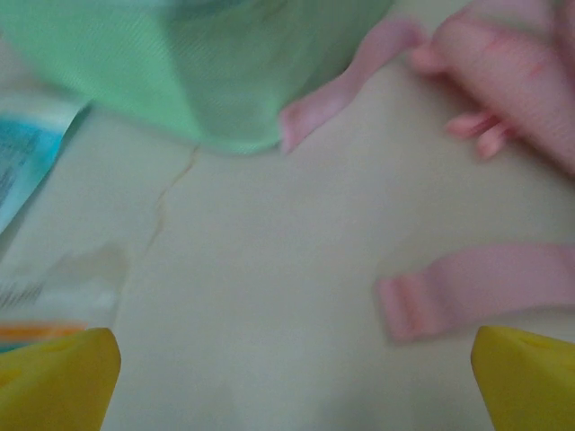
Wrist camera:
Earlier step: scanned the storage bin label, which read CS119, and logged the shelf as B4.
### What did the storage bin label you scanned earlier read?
The storage bin label read CS119.

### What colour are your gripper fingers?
Yellow

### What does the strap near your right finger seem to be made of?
It seems to be made of fabric.

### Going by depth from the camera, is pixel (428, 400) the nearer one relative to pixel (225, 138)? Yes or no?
yes

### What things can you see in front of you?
A green item, straps, a folded bundle and plastic packets

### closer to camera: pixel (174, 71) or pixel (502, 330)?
pixel (502, 330)

